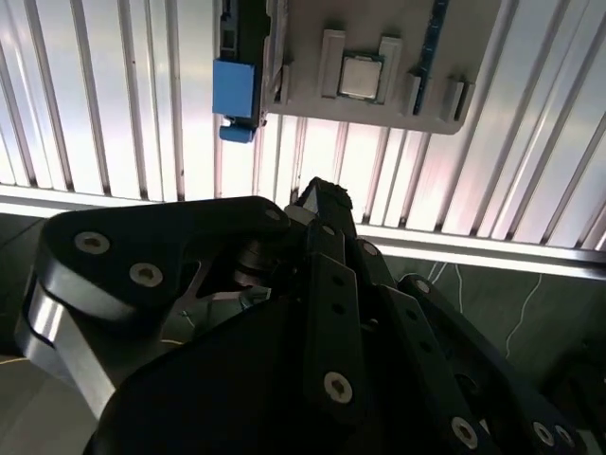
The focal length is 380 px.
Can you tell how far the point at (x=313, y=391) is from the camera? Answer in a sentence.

The point at (x=313, y=391) lies at roughly 2.4 inches from the camera.

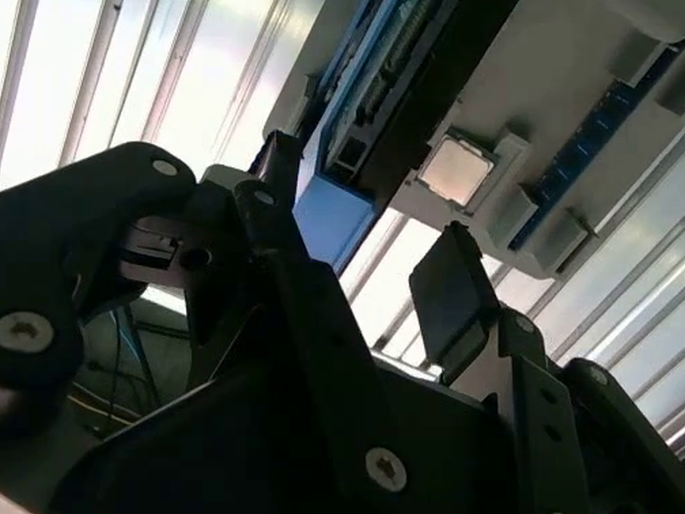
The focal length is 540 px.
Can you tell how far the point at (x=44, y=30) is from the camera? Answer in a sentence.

The point at (x=44, y=30) lies at roughly 11.1 inches from the camera.

